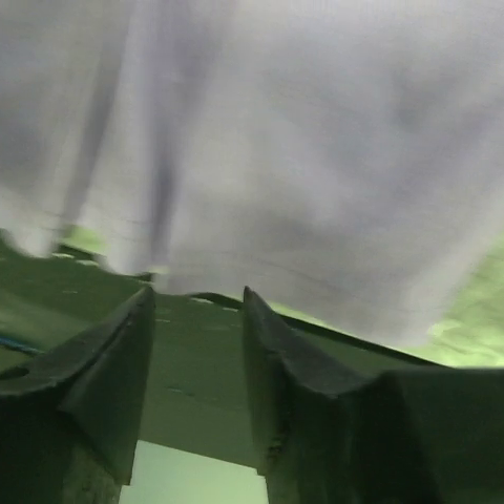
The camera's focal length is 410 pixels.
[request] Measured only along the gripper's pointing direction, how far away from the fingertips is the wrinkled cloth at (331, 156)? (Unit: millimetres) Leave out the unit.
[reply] 37
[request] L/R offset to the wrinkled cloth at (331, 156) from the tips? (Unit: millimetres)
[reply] right by 47
